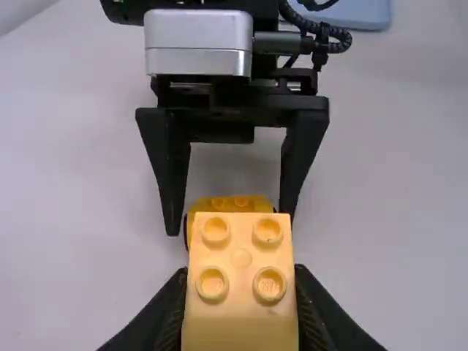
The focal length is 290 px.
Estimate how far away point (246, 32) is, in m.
0.11
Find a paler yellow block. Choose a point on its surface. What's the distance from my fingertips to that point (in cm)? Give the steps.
Where the fingertips would meet: at (241, 281), depth: about 9.5 cm
Paler yellow block: at (241, 330), depth: about 7.8 cm
Ahead = object depth - fingertip depth = 7.8 - 9.5 = -1.7 cm
Right of the fingertips: about 0.0 cm
Down from the fingertips: about 0.7 cm
Straight-line distance = sqrt(ahead^2 + right^2 + down^2) = sqrt((-1.7)^2 + 0.0^2 + 0.7^2) = 1.8 cm
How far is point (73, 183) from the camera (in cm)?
23.8
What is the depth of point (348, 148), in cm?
25.8
